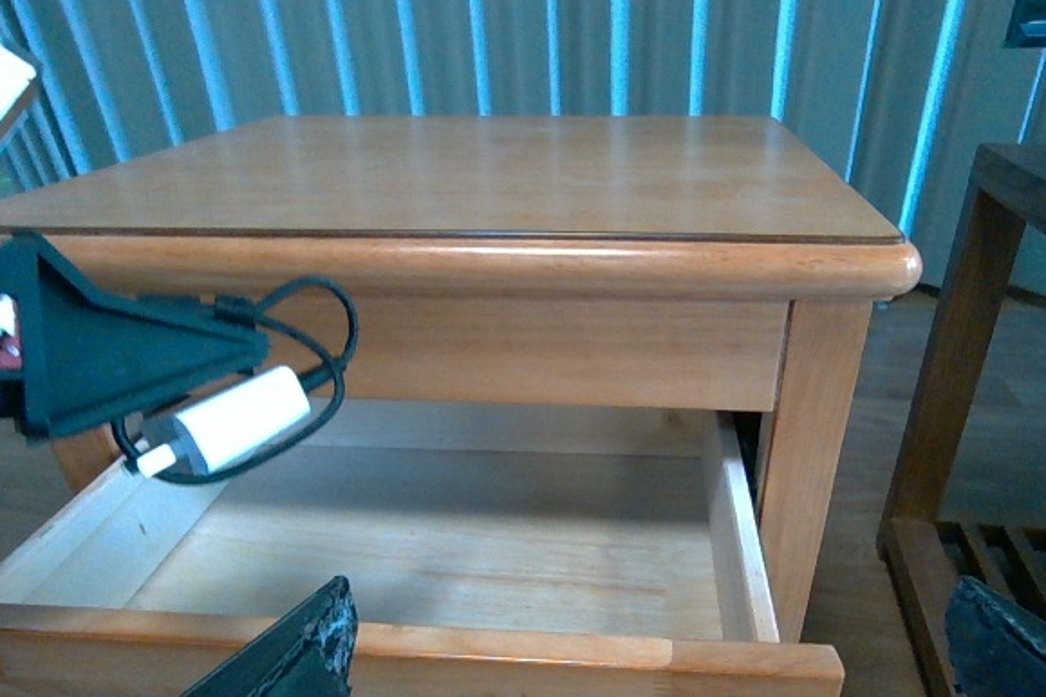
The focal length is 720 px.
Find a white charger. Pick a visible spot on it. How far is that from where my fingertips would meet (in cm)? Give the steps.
Where the fingertips would meet: at (636, 594), depth ≈ 10.0 cm
White charger: at (210, 434), depth ≈ 20.9 cm
Forward = object depth - fingertip depth = 20.9 - 10.0 = 10.9 cm
Right of the fingertips ≈ -11.6 cm
Down from the fingertips ≈ -2.2 cm
Total distance = sqrt(forward^2 + right^2 + down^2) = sqrt(10.9^2 + (-11.6)^2 + (-2.2)^2) = 16.1 cm
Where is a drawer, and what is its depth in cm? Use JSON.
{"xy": [575, 678], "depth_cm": 24.1}
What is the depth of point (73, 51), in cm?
155.2
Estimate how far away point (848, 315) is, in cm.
33.7
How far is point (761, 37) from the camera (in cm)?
140.7
